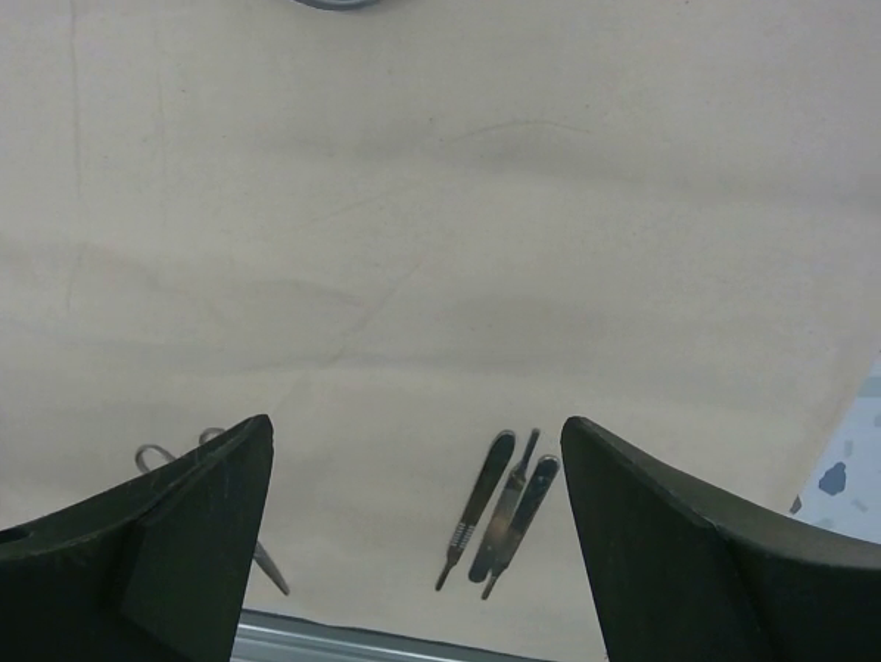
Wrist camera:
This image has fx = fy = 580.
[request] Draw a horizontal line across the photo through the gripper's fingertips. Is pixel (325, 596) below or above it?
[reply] Pixel (325, 596) appears below the gripper's fingertips in the photo.
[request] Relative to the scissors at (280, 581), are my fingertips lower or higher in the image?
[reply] The fingertips are higher in the image.
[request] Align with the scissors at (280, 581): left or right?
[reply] It's left for the scissors at (280, 581).
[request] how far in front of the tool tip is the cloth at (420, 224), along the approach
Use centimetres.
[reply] 12 centimetres.
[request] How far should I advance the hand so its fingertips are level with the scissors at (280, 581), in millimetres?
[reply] The scissors at (280, 581) is 49 millimetres ahead.
